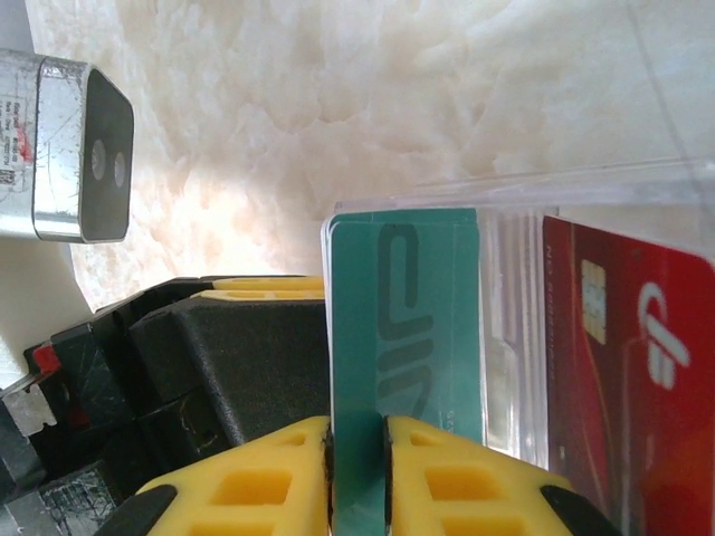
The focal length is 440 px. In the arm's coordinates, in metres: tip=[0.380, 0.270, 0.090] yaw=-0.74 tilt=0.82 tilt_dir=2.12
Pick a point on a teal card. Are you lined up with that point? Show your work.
Teal card: at (408, 324)
Going straight down, the gripper lands at: (360, 438)
Error right in the picture ≈ 0.000 m
Error up in the picture ≈ 0.022 m
Picture right, in the arm's axes = (cos(yaw), sin(yaw)) = (cos(-0.74), sin(-0.74)) = (0.738, -0.674)
Picture up, in the arm's axes = (-sin(yaw), cos(yaw)) = (0.674, 0.738)
Move = error right × picture right + error up × picture up = 0.000 × (0.738, -0.674) + 0.022 × (0.674, 0.738) = (0.015, 0.016) m
New position = tip + move = (0.380, 0.270) + (0.015, 0.016) = (0.395, 0.286) m
Distance to move = √(0.015² + 0.016²) = 0.022 m
Lined up (within 0.02 m)? 0.022 ≥ 0.02, so no
